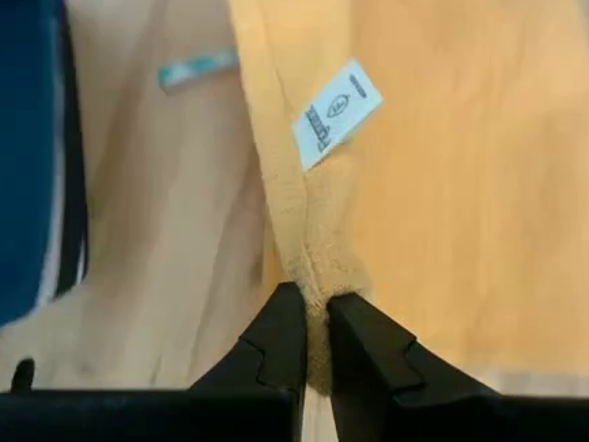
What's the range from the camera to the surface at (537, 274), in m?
~0.337m

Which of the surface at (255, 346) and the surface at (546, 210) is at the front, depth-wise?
the surface at (255, 346)

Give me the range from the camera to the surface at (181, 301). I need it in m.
~0.307m

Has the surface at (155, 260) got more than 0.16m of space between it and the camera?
yes

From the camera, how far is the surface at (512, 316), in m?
~0.328m

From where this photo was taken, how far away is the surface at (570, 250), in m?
~0.344m

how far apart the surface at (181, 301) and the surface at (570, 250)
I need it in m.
~0.291m

